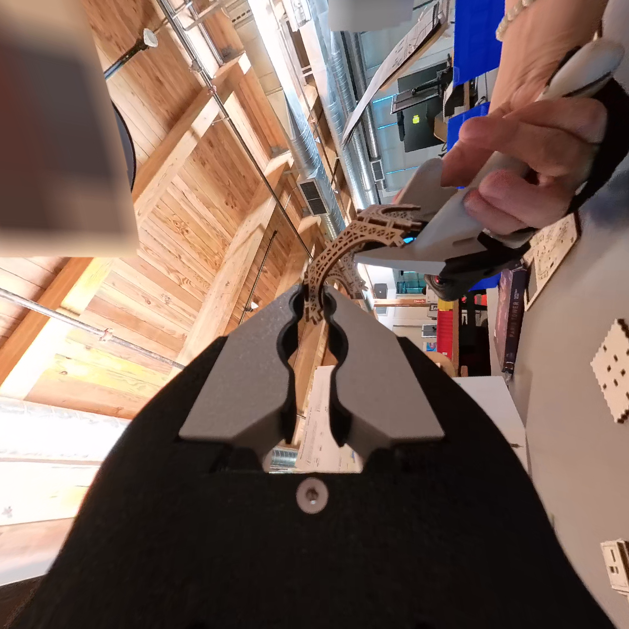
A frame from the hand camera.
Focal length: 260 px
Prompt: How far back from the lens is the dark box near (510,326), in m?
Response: 0.39m

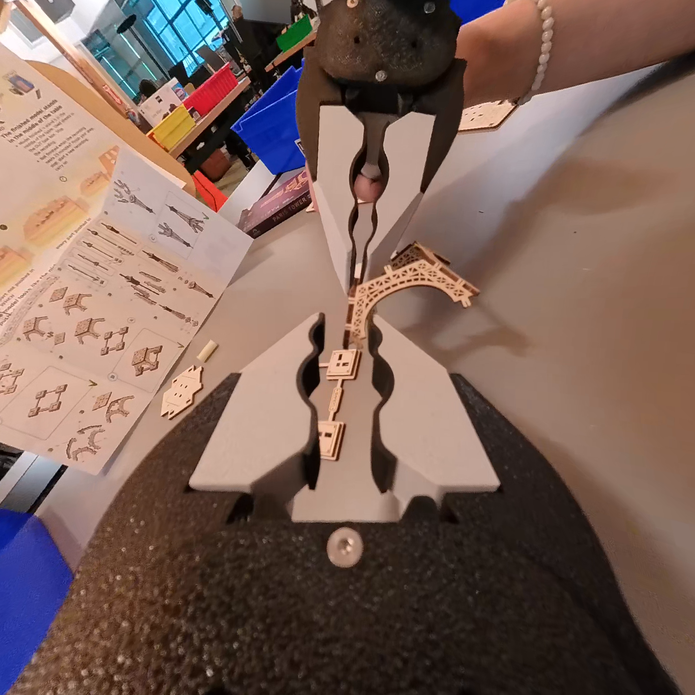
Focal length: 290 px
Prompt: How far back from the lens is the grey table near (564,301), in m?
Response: 0.18m

